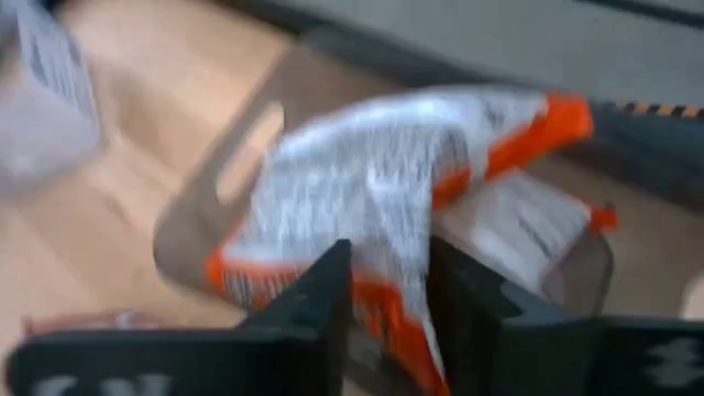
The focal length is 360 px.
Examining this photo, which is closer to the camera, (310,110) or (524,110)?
(524,110)

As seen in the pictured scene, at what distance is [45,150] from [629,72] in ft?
4.903

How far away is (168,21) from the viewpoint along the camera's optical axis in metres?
0.341

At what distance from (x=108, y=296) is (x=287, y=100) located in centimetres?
18.2

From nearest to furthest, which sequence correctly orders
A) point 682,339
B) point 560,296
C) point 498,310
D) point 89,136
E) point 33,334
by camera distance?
1. point 682,339
2. point 498,310
3. point 560,296
4. point 33,334
5. point 89,136

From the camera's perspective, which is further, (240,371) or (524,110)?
(524,110)

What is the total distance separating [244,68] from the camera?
0.965 feet

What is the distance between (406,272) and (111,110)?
319 millimetres

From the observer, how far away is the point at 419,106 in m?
0.118

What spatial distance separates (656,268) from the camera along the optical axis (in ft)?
0.588

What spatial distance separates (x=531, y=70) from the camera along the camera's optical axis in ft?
4.029

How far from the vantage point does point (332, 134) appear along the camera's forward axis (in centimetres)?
12.7

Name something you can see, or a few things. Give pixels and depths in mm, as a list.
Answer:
- orange-and-white packet (374, 193): 107 mm

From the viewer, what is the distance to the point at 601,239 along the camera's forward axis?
18.9 cm

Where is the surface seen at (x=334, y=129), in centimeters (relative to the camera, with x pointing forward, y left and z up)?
(12.8, 0.5, 2.4)

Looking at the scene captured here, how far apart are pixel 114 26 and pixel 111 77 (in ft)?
0.233

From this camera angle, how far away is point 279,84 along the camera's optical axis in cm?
28.0

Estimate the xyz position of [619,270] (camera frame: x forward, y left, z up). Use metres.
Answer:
(0.182, -0.139, -0.037)
